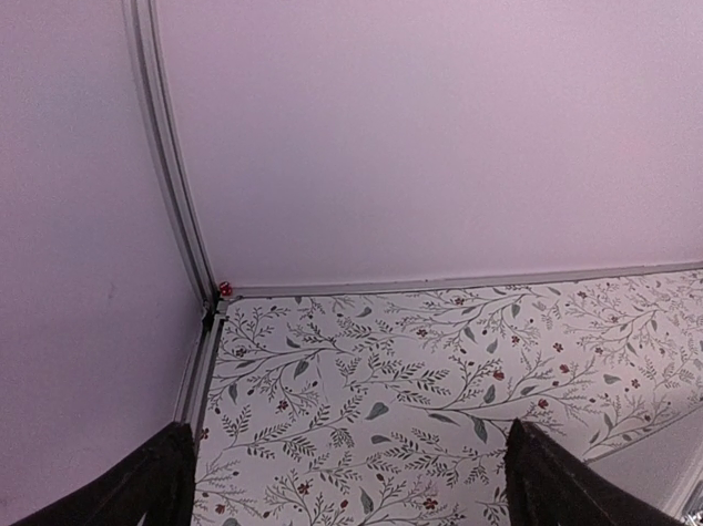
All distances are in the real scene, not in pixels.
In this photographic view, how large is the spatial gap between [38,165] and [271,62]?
0.289 metres

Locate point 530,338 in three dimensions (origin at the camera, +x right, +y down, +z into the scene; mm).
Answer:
(269, 114, 518)

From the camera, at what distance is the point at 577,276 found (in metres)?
0.620

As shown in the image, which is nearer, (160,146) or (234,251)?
(160,146)

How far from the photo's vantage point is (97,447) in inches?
11.19

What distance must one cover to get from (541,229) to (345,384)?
40.9cm

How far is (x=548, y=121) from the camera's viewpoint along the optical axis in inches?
18.27

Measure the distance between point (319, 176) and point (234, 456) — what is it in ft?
1.241

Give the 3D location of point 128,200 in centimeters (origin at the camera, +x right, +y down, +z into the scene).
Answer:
(-26.4, -7.3, 38.9)

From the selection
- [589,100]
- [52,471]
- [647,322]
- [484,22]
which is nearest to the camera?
[52,471]

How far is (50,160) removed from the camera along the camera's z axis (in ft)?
0.809

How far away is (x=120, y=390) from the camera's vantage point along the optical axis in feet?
1.138

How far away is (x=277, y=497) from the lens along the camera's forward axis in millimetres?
352

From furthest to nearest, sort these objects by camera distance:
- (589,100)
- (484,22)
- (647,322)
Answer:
(647,322)
(589,100)
(484,22)

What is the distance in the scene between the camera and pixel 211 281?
1.992ft

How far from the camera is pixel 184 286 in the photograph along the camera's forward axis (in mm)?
550

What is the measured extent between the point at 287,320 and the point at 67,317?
327mm

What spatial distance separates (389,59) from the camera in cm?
41.2

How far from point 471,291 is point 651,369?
33.5 centimetres

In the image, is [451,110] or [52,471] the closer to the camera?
[52,471]

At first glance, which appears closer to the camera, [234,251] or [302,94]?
[302,94]

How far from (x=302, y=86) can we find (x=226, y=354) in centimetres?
37.3

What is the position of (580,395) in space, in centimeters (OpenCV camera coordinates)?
(31.5, 18.4, 43.4)
